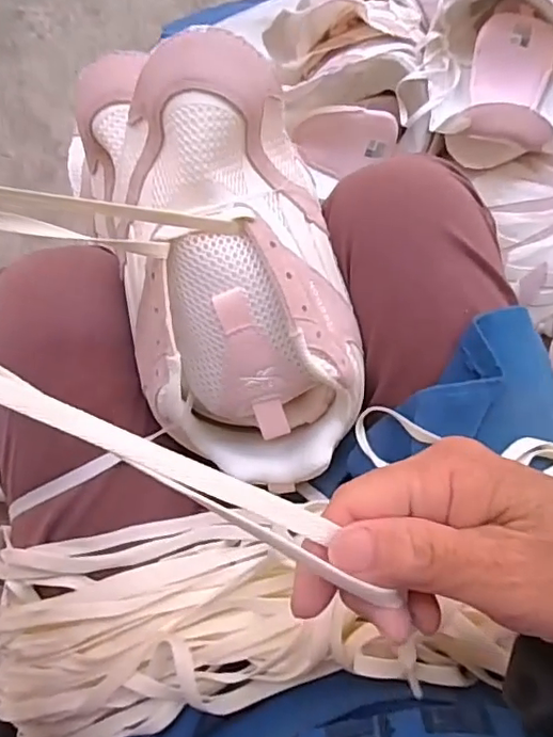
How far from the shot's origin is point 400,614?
20.4 centimetres

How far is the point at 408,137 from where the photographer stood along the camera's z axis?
2.451 ft

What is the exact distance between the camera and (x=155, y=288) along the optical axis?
0.993ft

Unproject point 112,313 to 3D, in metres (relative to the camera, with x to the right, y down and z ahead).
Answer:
(-0.095, -0.033, 0.343)

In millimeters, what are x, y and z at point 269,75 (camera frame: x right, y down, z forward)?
(-4, -150, 297)

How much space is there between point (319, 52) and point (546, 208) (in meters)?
0.346

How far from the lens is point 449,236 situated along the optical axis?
0.325m

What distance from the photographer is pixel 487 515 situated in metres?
0.198

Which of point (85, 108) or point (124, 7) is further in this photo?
point (124, 7)

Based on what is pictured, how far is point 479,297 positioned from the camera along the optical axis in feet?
1.085

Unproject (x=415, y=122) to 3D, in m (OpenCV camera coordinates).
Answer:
(0.166, -0.294, 0.699)

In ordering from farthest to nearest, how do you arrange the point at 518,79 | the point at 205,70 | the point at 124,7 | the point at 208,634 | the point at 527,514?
the point at 124,7
the point at 518,79
the point at 208,634
the point at 205,70
the point at 527,514

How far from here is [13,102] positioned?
92.5 centimetres

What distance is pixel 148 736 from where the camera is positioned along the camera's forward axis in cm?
31.2

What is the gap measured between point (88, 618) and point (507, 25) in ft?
2.345

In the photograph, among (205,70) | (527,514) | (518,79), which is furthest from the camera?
(518,79)

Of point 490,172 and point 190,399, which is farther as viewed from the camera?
point 490,172

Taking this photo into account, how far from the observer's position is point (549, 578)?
0.600 feet

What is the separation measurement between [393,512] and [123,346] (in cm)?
19.8

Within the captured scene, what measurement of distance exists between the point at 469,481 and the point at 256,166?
0.203 metres

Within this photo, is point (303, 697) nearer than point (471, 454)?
No

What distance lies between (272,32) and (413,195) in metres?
0.660

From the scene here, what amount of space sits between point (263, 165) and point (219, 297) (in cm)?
8.1
